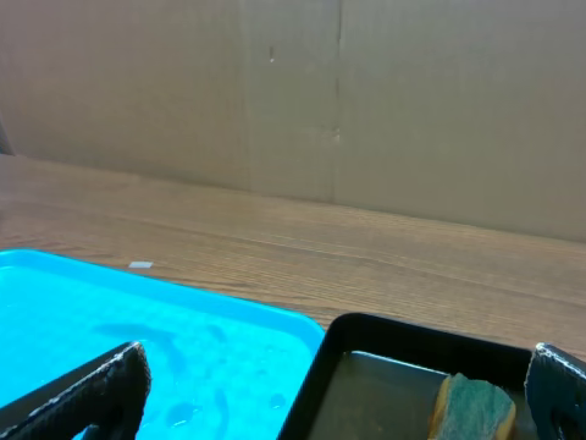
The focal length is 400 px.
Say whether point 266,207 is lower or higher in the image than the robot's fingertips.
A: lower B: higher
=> B
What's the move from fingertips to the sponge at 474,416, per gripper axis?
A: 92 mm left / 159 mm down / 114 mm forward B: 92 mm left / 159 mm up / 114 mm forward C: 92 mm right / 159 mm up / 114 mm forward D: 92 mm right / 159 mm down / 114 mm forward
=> D
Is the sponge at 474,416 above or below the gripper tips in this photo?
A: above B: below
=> B
